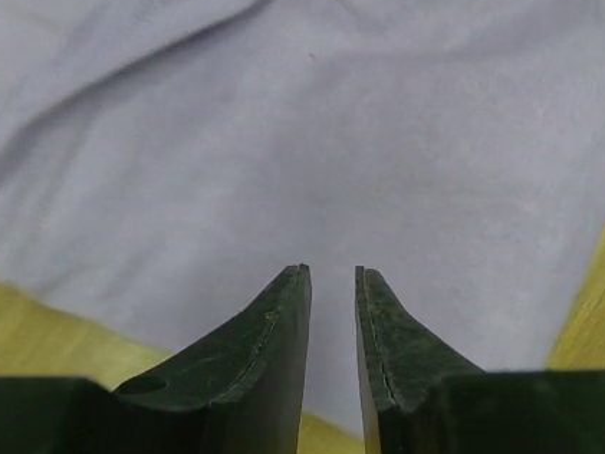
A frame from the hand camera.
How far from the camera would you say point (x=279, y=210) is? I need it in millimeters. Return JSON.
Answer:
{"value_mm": 198}
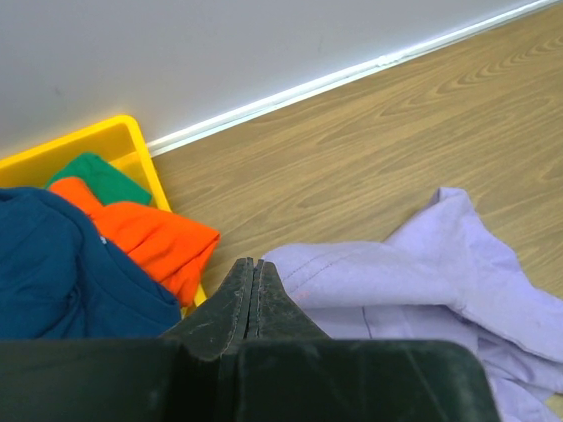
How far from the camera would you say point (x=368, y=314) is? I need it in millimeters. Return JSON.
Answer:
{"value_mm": 404}
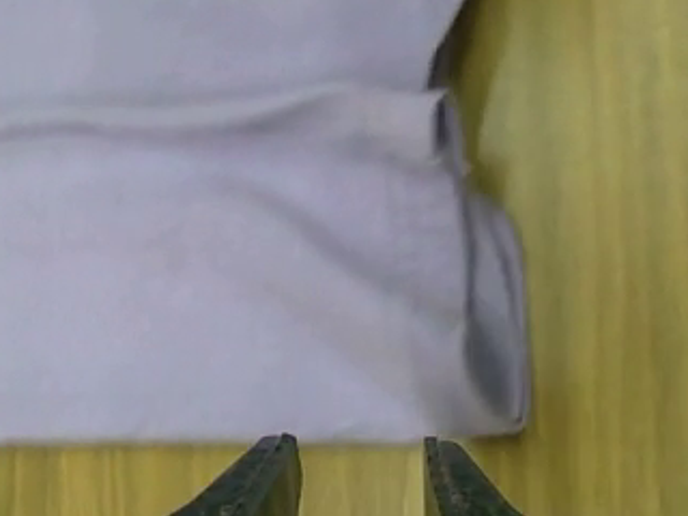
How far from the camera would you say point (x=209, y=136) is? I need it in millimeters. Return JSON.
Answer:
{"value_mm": 247}
